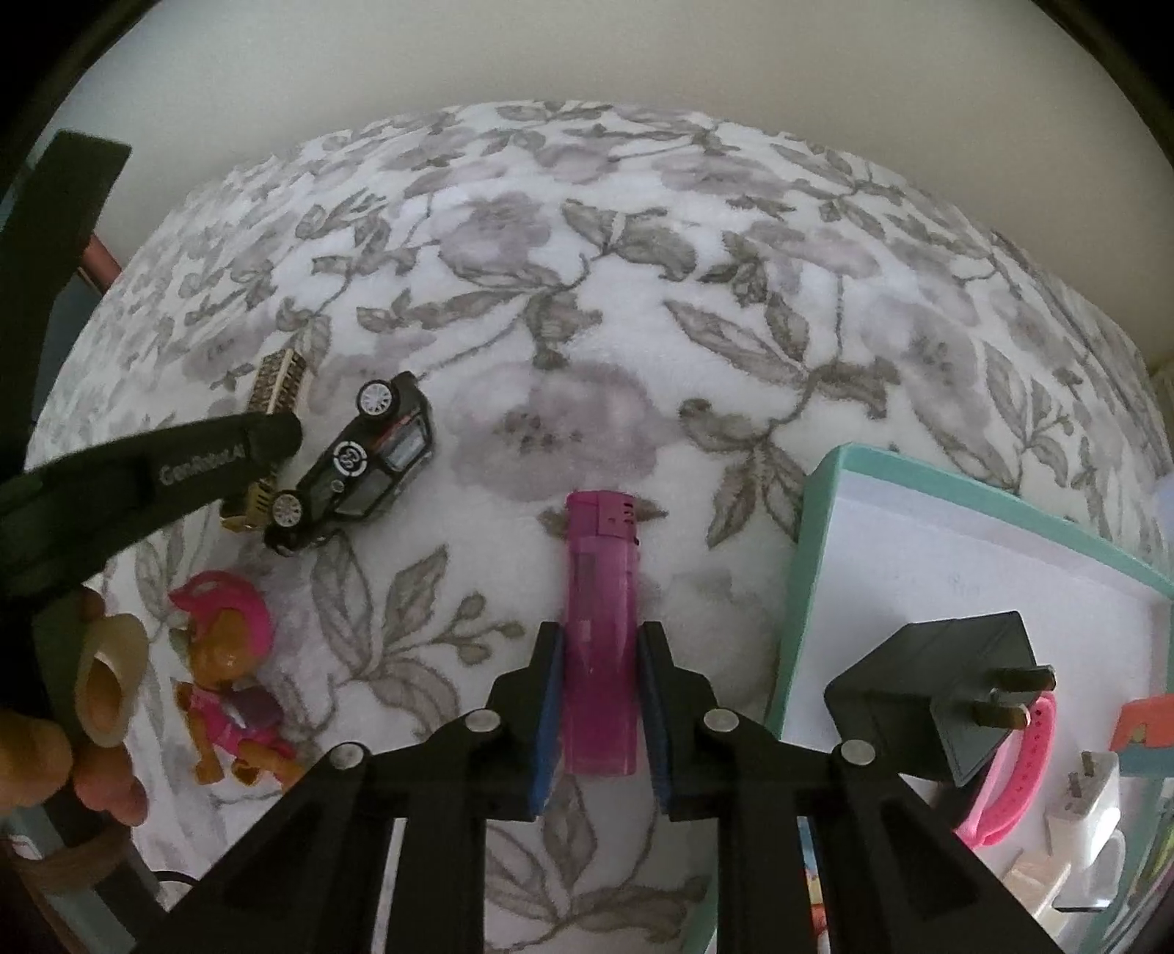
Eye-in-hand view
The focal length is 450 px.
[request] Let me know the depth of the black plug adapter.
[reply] 6.8 centimeters
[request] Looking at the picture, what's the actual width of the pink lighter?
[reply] 1.9 centimeters
